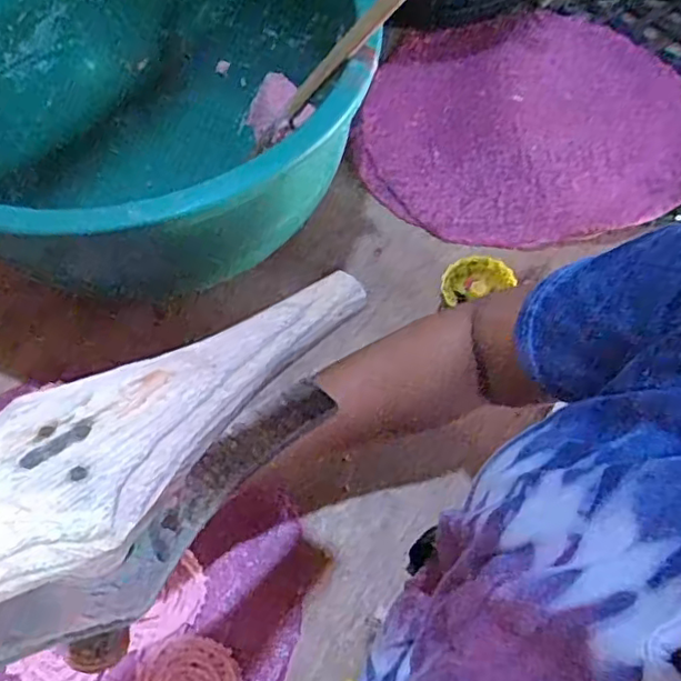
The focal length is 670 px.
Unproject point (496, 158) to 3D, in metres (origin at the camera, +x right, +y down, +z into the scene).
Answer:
(0.163, -0.193, 0.719)

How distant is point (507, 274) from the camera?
0.605 metres

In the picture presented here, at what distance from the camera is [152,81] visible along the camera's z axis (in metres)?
0.782

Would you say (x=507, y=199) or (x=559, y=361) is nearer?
(x=559, y=361)

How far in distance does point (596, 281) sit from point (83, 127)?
2.048 ft

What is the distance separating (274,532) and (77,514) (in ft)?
1.085

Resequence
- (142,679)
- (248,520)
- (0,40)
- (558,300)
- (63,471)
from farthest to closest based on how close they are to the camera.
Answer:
(0,40) → (248,520) → (142,679) → (558,300) → (63,471)

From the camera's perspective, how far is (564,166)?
0.707m

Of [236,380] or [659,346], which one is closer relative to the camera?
[236,380]

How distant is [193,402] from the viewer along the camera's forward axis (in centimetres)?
24.3

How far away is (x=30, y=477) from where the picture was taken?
213 mm

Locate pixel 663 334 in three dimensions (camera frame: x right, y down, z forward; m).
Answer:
(0.144, -0.003, 0.311)

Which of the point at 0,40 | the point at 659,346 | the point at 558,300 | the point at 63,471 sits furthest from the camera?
the point at 0,40

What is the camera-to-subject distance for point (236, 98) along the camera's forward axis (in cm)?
78.3

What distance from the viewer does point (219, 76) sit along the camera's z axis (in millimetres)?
785

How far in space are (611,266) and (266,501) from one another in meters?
0.312

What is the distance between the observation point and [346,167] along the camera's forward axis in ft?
2.411

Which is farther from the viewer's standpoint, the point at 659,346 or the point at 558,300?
the point at 558,300

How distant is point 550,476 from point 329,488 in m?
0.258

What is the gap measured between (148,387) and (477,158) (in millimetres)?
572

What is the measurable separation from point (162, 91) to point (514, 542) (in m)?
0.679

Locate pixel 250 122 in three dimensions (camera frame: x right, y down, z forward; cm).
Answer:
(-10.7, -25.6, 78.0)

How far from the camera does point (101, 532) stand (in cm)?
21.2
